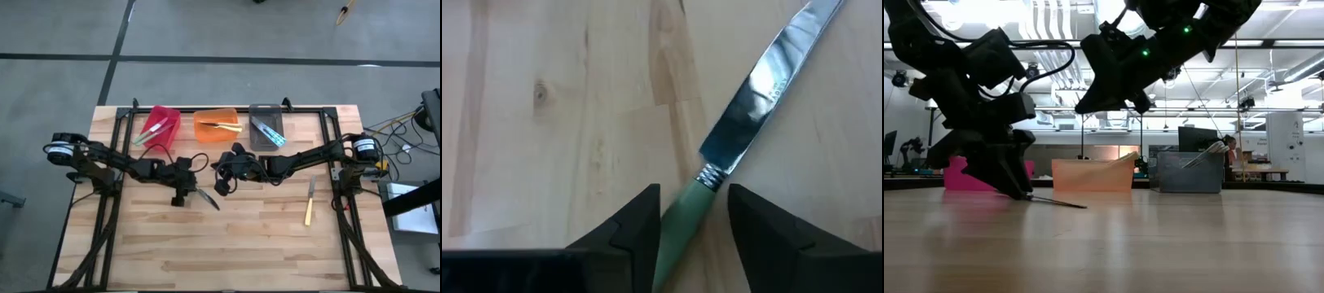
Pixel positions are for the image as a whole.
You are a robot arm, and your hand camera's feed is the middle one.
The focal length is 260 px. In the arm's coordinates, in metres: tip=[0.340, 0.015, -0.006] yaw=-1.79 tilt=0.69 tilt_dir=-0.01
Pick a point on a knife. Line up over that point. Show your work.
Knife: at (735, 163)
Going straight down, the gripper lands at: (696, 195)
Error right in the image: about 0.017 m
Error up in the image: about 0.013 m
Image right, in the arm's axes = (cos(yaw), sin(yaw)) = (cos(-1.79), sin(-1.79)) = (-0.217, -0.976)
Image up, in the arm's axes = (-sin(yaw), cos(yaw)) = (0.976, -0.217)
Move = error right * image right + error up * image up = 0.017 * (-0.217, -0.976) + 0.013 * (0.976, -0.217) = (0.009, -0.019) m
Goal = tip + move = (0.340, 0.015) + (0.009, -0.019) = (0.349, -0.004) m
Length of the move = sqrt(0.009^2 + (-0.019)^2) = 0.021 m
Lined up before the move (within 0.02 m)? 0.021 >= 0.02, so no
